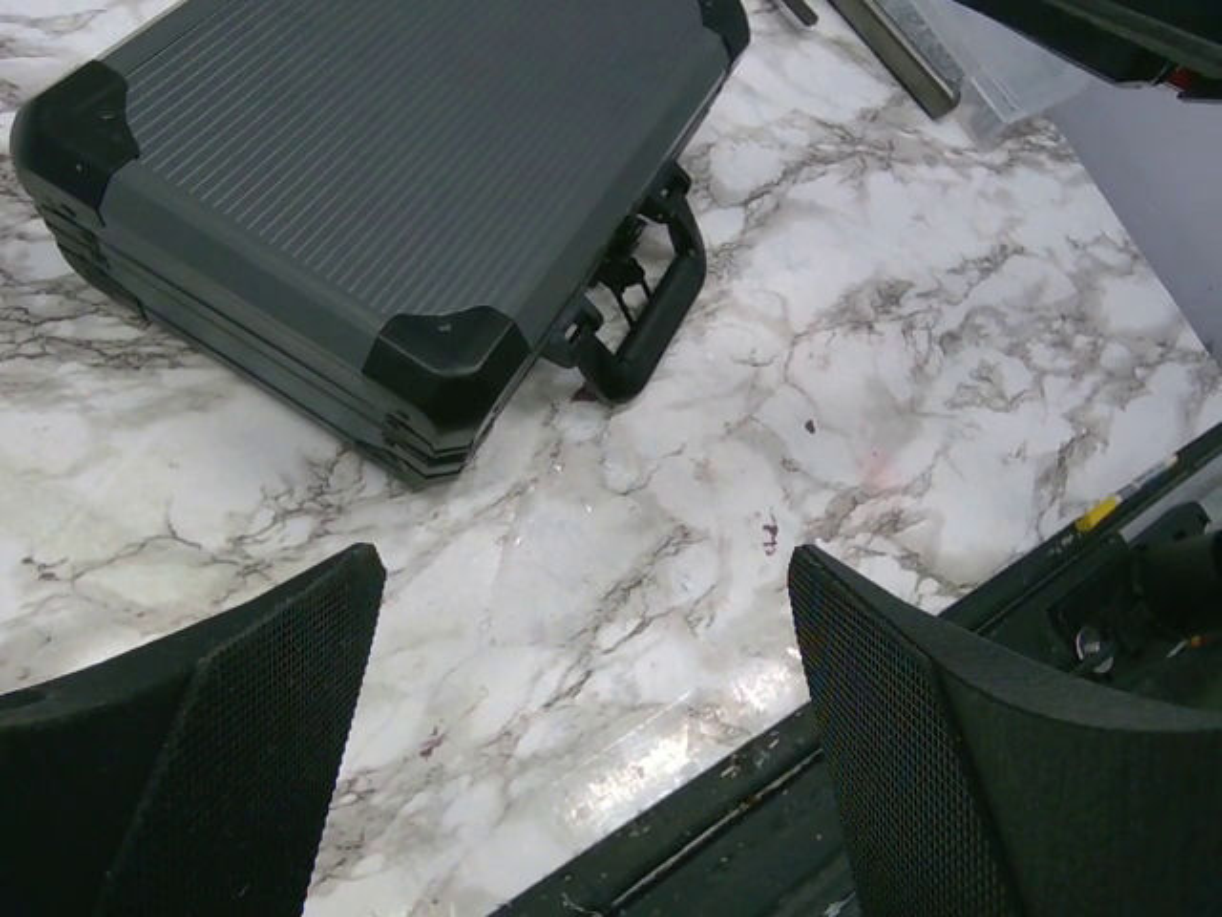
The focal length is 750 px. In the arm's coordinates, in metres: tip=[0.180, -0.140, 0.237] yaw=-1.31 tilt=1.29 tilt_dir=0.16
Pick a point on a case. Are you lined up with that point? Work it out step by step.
Case: pixel (384, 172)
Going straight down, the gripper lands at: (437, 687)
Gap right in the image: about -0.053 m
Gap up in the image: about 0.193 m
Image right, in the arm's axes = (cos(yaw), sin(yaw)) = (cos(-1.31), sin(-1.31)) = (0.258, -0.966)
Image up, in the arm's axes = (-sin(yaw), cos(yaw)) = (0.966, 0.258)
Move = gap right * image right + gap up * image up = -0.053 * (0.258, -0.966) + 0.193 * (0.966, 0.258) = (0.173, 0.101) m
New position = tip + move = (0.180, -0.140) + (0.173, 0.101) = (0.353, -0.039) m
Distance to move = sqrt(0.173^2 + 0.101^2) = 0.200 m
Lined up (within 0.02 m)? 0.200 >= 0.02, so no
